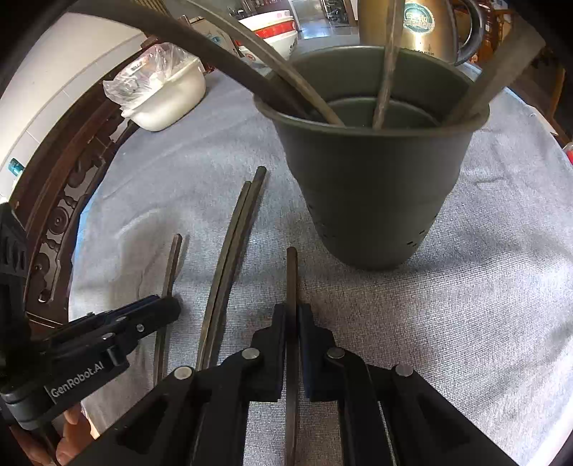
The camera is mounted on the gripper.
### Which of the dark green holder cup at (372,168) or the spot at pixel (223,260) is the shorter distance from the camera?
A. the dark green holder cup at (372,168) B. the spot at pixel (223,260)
A

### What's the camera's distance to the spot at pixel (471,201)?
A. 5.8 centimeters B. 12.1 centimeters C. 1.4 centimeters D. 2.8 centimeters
B

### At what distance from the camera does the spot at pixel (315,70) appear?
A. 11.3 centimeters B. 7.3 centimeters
B

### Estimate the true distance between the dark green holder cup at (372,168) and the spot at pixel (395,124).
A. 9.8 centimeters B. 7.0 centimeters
B

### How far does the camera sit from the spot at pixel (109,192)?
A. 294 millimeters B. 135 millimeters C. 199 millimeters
A

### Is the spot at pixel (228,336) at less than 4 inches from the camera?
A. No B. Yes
A

